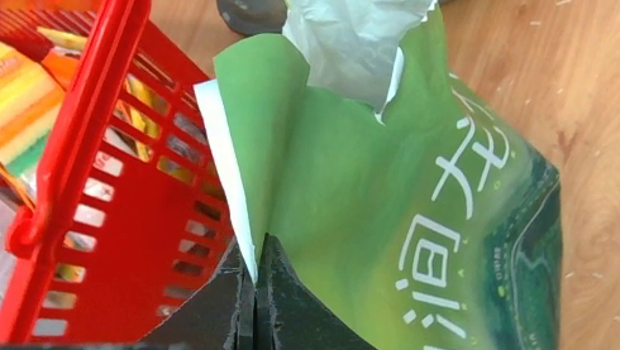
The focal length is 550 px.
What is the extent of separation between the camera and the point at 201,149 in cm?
37.1

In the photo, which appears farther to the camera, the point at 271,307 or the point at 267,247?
the point at 267,247

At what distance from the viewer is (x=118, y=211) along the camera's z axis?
12.27 inches

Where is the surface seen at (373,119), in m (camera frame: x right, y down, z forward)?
(0.020, -0.017, 0.175)

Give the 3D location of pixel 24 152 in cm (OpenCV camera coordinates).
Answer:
(-21.8, -1.7, 39.8)

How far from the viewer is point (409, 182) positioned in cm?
18.8

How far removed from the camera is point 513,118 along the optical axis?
16.06 inches

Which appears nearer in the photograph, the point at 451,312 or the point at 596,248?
the point at 451,312

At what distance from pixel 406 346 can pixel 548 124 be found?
270mm

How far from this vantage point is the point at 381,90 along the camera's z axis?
0.186m

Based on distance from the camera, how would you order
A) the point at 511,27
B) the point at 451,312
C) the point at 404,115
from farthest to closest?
1. the point at 511,27
2. the point at 451,312
3. the point at 404,115

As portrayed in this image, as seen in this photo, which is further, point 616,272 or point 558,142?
point 558,142

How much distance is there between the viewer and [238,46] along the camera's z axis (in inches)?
5.79

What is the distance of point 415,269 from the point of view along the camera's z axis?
0.622ft

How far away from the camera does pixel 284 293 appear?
0.104 m

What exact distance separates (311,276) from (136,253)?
0.712 feet

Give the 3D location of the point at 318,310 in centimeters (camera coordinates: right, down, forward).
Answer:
(0.1, 2.4, 9.6)

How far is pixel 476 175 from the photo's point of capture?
218 mm

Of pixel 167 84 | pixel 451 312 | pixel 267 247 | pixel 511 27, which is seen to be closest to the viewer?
pixel 267 247

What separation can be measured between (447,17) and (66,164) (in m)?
0.323

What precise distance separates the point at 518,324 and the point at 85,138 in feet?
0.732

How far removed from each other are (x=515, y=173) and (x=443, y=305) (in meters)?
0.072
